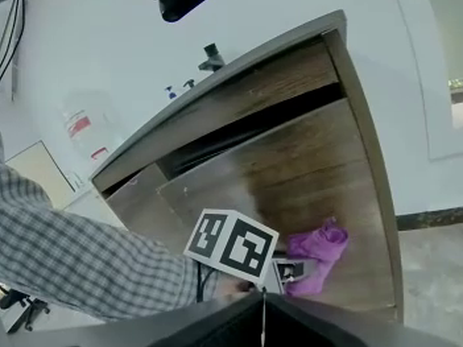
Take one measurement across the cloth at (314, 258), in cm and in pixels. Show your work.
Real size ~ 8.6 cm
Edges: (287, 242), (332, 268)
Size in the image = sqrt((332 - 287)**2 + (268 - 242)**2) = 52 px
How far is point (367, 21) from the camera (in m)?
0.444
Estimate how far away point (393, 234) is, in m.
0.285
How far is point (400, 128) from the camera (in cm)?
59.4
